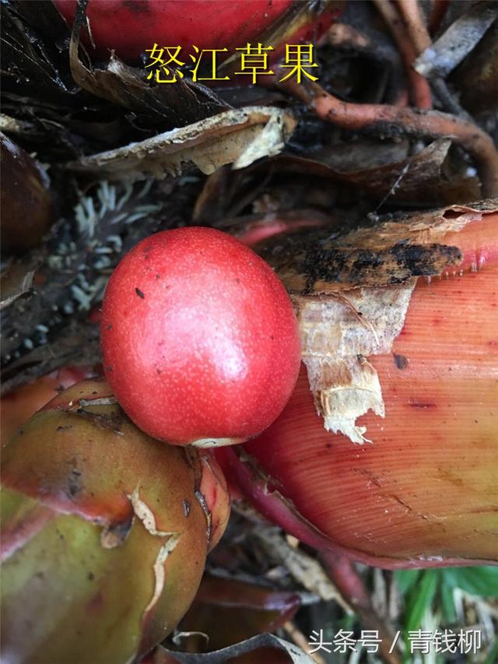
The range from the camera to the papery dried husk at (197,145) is 7 inches.
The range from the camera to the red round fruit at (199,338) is 6 inches.
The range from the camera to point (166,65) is 7 inches.
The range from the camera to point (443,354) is 7 inches.
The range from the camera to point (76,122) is 8 inches.
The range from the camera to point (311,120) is 8 inches.
